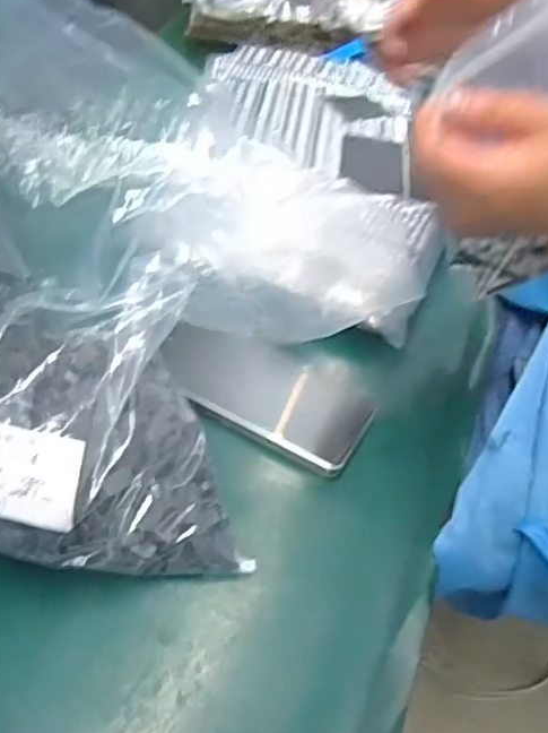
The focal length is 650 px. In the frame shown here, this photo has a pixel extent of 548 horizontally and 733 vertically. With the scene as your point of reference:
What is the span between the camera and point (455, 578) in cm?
65.7

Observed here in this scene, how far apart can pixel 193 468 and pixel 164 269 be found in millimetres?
114

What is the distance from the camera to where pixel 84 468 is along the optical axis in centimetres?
31.1

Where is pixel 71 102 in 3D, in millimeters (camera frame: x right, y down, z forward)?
(-107, -131, 348)

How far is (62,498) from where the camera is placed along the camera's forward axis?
0.997ft

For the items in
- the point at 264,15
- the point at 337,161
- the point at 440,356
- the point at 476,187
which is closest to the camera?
the point at 476,187

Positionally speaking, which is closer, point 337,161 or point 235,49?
point 337,161

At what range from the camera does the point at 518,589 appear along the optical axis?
68.2cm

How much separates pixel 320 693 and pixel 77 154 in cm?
31.6

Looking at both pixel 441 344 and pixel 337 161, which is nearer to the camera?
pixel 441 344

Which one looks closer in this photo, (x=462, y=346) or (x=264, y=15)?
(x=462, y=346)

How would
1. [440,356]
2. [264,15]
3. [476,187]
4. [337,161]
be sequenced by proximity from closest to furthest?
[476,187]
[440,356]
[337,161]
[264,15]

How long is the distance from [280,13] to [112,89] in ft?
1.99

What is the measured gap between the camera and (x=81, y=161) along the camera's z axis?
34.8 cm

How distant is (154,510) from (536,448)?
0.46 m

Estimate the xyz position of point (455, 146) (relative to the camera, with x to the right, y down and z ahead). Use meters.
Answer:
(0.093, -0.114, 0.413)

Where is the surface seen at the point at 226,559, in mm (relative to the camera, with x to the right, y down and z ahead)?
(-29, 115, 372)

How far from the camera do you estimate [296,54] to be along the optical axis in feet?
2.86

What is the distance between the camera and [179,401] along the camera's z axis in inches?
16.32

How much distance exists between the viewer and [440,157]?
41.3 centimetres

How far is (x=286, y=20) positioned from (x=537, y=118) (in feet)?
1.81

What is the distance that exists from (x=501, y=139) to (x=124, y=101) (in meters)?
0.21

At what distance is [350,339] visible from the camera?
53.3 cm
